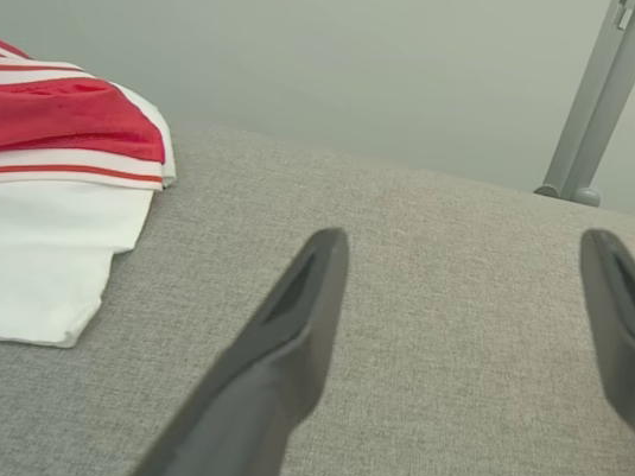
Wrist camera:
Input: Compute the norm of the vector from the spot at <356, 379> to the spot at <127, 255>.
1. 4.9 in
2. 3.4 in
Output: 1
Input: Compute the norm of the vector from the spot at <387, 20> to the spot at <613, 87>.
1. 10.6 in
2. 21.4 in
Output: 1
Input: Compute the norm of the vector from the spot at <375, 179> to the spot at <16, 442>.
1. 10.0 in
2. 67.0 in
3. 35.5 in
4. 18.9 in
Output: 1
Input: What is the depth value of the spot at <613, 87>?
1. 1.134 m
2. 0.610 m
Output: 2
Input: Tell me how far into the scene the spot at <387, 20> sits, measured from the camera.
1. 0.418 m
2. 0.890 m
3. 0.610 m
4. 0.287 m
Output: 3
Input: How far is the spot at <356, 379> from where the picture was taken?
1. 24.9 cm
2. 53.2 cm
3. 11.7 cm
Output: 1
